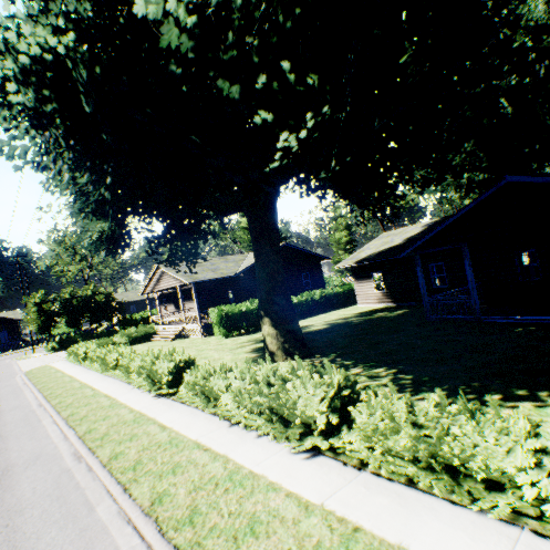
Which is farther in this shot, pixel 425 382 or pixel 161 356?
pixel 161 356

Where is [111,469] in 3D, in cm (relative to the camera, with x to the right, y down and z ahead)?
(-361, 429, 743)

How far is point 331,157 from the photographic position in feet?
34.5

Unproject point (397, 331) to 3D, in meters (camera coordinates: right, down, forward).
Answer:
(5.84, 2.76, 17.64)

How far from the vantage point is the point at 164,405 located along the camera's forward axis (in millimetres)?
11432

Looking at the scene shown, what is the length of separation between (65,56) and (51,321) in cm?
3546

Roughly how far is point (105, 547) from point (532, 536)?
5757 mm

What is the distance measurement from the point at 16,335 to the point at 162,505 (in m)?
67.2

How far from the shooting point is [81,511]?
6.20 metres

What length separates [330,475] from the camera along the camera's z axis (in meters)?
6.12

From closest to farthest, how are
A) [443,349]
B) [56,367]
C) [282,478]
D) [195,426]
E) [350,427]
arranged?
[282,478], [350,427], [195,426], [443,349], [56,367]

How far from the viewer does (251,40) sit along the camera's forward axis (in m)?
8.24

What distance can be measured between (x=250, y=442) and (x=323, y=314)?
2160cm

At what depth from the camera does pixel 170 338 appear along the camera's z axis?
2988 cm

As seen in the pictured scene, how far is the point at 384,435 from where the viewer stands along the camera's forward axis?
244 inches

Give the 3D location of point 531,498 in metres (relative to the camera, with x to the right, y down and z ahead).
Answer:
(3.24, 2.85, 4.78)

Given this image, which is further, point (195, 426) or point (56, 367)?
point (56, 367)

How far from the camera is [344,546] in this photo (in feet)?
14.8

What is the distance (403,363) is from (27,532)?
1086 cm

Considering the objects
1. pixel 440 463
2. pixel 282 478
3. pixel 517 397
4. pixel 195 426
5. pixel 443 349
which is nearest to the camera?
pixel 440 463

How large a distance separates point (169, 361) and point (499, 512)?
10724 millimetres

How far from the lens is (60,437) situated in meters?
10.2

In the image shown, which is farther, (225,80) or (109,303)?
(109,303)
